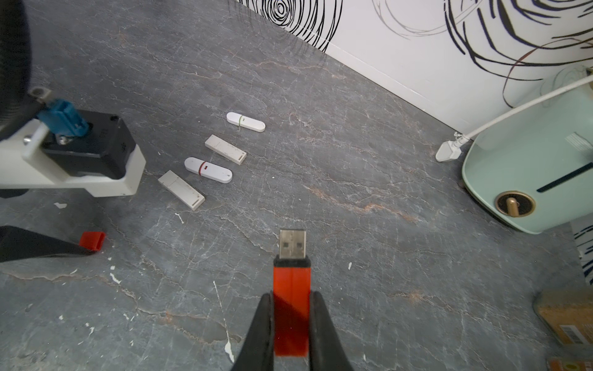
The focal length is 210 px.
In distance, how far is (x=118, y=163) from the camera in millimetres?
130

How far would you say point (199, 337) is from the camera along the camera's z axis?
0.189 metres

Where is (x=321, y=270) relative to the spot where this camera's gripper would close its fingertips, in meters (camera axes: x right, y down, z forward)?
(0.035, 0.043, 0.147)

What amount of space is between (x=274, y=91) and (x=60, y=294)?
1.188ft

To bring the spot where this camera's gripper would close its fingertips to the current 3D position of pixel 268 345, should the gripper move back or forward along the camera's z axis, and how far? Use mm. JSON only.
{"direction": "back", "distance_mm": 32}

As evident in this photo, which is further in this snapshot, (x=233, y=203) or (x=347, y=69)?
(x=347, y=69)

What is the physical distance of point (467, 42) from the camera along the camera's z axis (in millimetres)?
395

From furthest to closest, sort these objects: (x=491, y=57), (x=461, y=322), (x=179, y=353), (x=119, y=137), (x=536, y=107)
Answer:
(x=491, y=57) > (x=536, y=107) > (x=461, y=322) > (x=179, y=353) > (x=119, y=137)

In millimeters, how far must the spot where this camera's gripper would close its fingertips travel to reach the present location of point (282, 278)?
15

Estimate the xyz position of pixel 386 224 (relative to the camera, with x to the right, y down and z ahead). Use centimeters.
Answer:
(13.5, 5.2, 29.3)

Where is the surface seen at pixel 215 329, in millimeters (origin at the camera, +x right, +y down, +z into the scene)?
(-71, 127, 194)

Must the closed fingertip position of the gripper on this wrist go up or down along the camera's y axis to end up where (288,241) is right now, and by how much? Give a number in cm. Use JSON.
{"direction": "up", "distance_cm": 2.7}

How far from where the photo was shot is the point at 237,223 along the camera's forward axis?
24.7 cm

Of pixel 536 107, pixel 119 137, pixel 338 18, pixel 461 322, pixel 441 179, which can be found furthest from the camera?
pixel 338 18

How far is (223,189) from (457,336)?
322mm

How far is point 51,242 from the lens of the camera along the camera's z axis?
0.157m

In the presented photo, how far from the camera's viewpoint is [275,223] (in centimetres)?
25.7

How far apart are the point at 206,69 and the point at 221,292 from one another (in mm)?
342

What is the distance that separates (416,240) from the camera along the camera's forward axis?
28.9 centimetres

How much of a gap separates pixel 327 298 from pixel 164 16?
0.557m

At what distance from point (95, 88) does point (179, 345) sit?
33.9 centimetres

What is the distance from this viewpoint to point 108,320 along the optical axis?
181mm

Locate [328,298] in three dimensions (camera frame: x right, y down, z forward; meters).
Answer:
(0.041, 0.117, 0.229)

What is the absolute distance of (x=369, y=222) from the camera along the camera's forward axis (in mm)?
288

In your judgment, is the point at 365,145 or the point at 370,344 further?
the point at 365,145

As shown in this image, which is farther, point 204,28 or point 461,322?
point 204,28

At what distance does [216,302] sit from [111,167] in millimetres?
147
